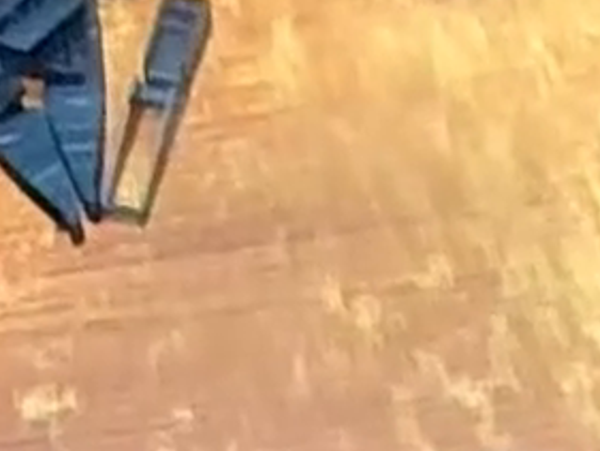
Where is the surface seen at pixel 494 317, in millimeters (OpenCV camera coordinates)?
(47, 22, 404)

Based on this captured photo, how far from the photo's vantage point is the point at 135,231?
1.371 feet

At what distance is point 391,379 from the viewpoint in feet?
1.29

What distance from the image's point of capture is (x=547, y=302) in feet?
1.33

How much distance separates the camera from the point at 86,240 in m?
0.42

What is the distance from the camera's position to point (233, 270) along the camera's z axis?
0.41 metres

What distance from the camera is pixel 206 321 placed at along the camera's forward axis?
1.327ft

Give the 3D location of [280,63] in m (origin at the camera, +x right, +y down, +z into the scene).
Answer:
(-0.005, -0.044, 0.448)

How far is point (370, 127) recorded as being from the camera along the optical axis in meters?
0.43

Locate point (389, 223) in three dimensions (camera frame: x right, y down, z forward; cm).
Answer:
(2.2, 0.0, 41.7)

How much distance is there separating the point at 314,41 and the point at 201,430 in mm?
120

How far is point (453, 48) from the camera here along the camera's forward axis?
448 millimetres

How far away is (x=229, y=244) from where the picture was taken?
16.36 inches

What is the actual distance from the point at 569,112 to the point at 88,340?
0.455 feet

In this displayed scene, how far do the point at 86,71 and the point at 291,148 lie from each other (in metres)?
0.06
